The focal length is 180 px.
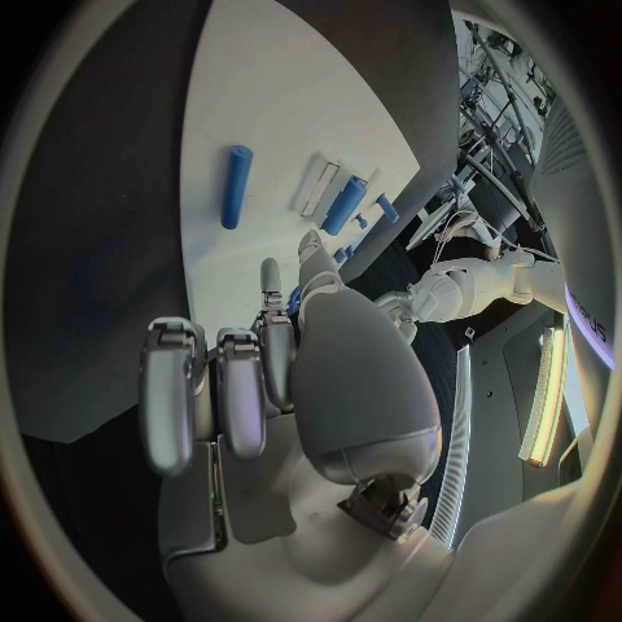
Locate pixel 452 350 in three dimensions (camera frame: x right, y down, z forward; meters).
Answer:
(2.050, 0.458, 1.943)

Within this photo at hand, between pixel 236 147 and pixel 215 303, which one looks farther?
pixel 215 303

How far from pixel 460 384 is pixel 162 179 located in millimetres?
2754

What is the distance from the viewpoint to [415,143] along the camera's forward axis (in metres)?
0.20

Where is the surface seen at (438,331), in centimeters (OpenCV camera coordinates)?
(168.2, 21.7, 187.1)

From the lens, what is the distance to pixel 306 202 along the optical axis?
0.16m

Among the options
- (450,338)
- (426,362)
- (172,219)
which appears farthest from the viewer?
(450,338)

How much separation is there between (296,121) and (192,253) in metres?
0.12

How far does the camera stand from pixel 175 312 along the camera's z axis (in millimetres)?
167

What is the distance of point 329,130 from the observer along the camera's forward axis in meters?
0.12

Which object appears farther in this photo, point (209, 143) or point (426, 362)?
point (426, 362)

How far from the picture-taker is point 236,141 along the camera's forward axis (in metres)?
0.09

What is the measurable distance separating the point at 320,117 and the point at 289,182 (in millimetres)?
53

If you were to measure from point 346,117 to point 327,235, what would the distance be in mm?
157

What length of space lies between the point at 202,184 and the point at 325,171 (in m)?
0.10

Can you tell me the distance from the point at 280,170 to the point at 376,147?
0.12 m

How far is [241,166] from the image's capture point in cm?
8.8

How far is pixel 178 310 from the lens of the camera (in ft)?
0.55

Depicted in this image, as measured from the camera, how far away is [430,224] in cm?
123.9

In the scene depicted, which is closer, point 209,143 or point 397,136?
point 209,143

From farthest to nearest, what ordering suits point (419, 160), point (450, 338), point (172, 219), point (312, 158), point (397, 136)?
point (450, 338) → point (419, 160) → point (397, 136) → point (312, 158) → point (172, 219)

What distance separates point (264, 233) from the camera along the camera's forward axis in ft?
0.58

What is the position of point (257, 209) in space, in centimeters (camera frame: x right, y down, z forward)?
(-4.4, -7.2, 14.4)
